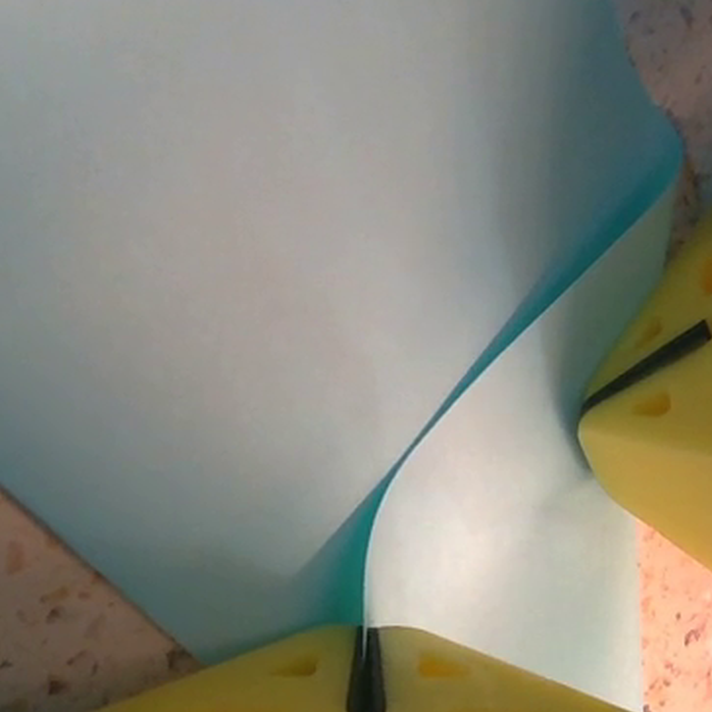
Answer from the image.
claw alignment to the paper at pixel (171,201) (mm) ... 20 to the left, 54 up
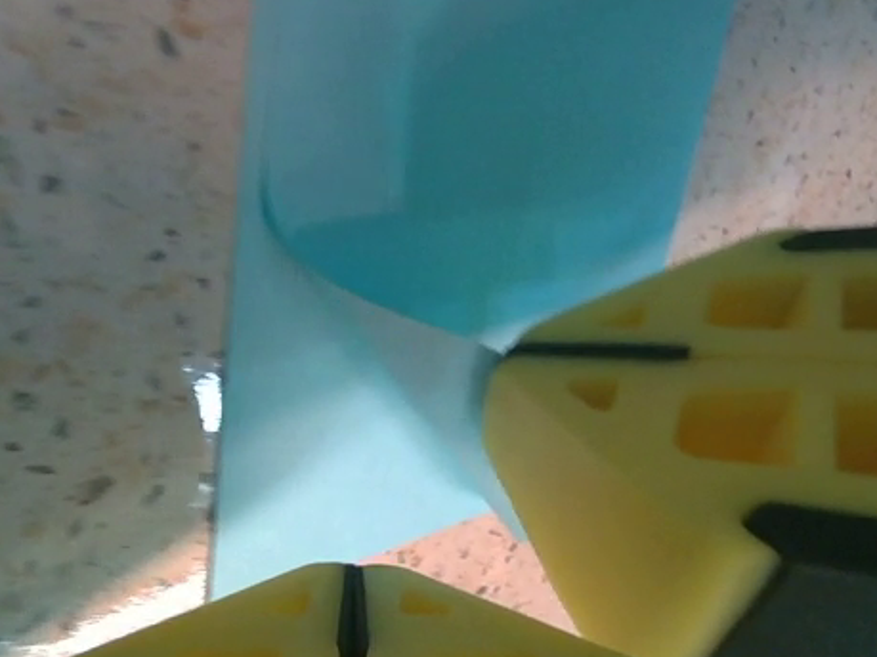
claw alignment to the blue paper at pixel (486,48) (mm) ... 18 to the right, 60 up
